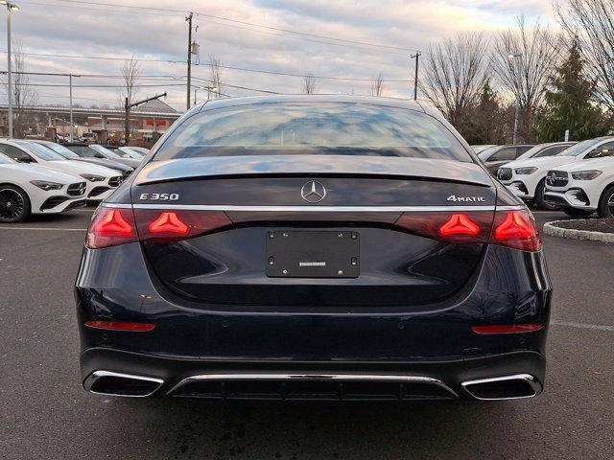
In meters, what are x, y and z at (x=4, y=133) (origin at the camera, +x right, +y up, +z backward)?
(-36.25, 11.55, -69.19)

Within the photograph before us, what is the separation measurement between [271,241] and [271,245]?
0.02 meters

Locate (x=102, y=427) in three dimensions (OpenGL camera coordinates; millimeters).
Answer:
(-992, -959, -2797)

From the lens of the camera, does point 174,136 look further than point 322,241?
Yes

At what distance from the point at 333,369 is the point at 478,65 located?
3501 centimetres

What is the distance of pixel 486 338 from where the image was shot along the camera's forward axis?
222 centimetres

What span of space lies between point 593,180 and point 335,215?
9.51m

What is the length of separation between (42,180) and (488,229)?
32.0ft

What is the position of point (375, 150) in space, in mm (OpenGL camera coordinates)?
(315, 364, -2654)

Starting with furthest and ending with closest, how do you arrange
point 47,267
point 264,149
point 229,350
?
1. point 47,267
2. point 264,149
3. point 229,350

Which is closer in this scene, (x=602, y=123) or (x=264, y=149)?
(x=264, y=149)

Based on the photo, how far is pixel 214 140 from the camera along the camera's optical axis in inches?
113

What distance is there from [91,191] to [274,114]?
996 centimetres

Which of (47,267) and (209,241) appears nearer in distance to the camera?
(209,241)

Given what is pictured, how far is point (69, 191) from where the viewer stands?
34.3ft

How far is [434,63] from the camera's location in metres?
36.3

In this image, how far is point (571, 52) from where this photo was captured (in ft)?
61.4

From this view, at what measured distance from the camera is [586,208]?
411 inches

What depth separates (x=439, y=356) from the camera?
7.22 feet

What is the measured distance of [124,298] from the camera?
2242 mm

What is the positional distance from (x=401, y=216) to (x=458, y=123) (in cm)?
3553

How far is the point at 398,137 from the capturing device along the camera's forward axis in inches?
114

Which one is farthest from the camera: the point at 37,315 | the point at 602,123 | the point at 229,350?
the point at 602,123
